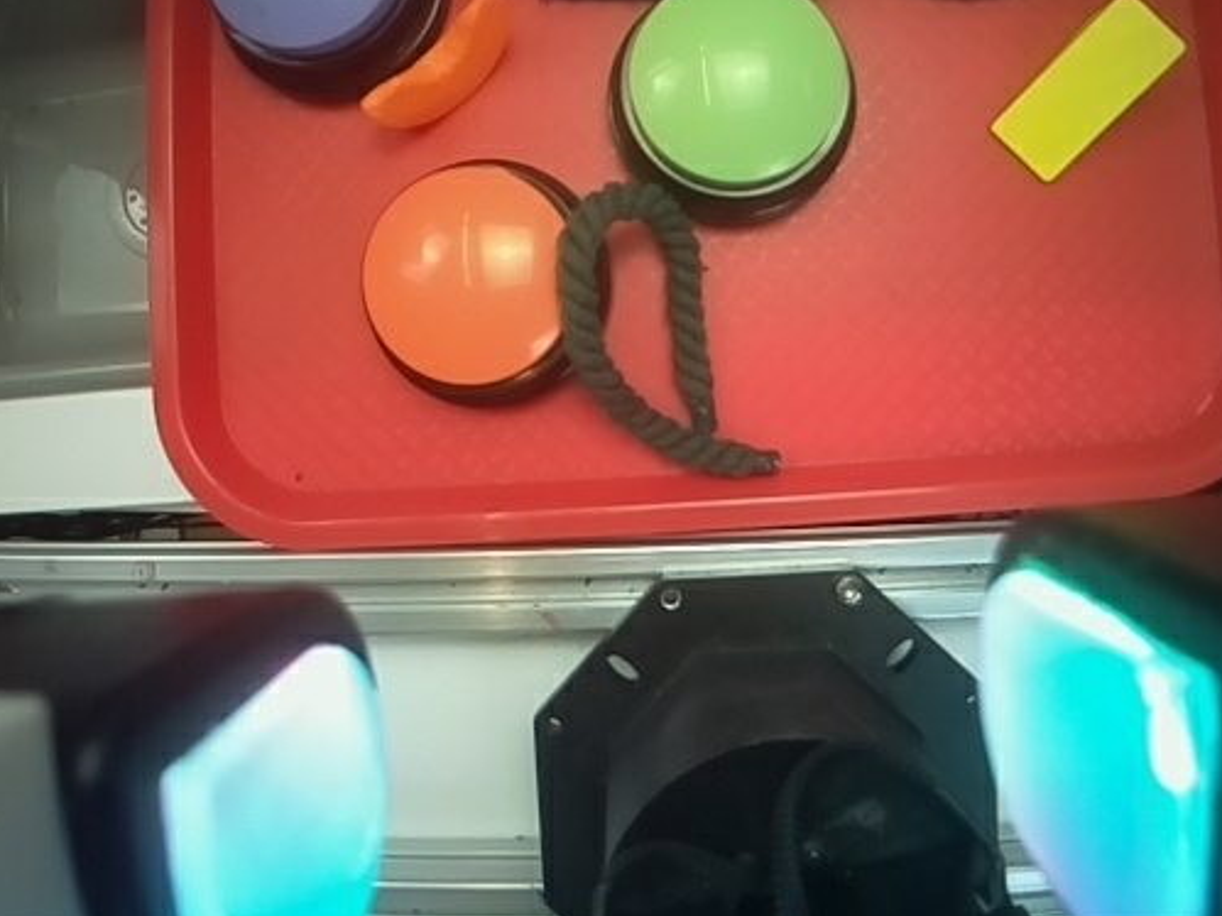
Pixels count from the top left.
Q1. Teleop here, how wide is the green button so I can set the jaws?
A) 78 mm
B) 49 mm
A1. A

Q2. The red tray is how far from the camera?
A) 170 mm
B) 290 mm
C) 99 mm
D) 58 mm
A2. B

